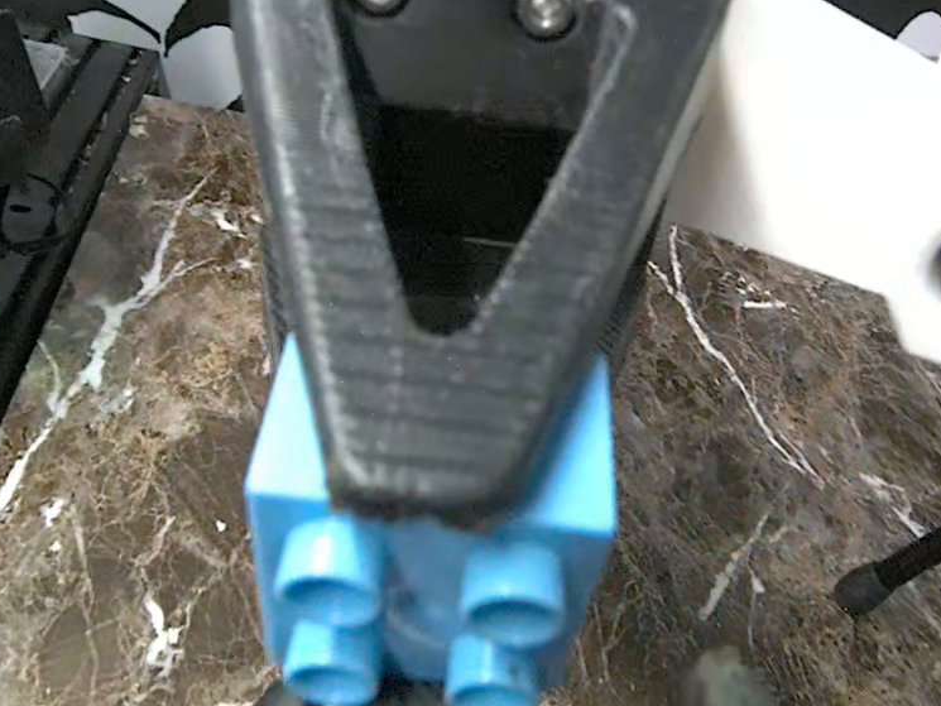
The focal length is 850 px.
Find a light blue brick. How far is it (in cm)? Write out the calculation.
Location: (484, 603)
Edges: (251, 521), (610, 544)
Apparent size = √((610 - 251)² + (544 - 521)²) = 360 px
Physical size ≈ 3.3 cm
Depth = focal length · physical size / apparent size = 850 · 3.3 / 360 = 7.8 cm
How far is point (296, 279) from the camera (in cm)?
8.2
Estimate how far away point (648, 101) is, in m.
0.100
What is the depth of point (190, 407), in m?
0.414
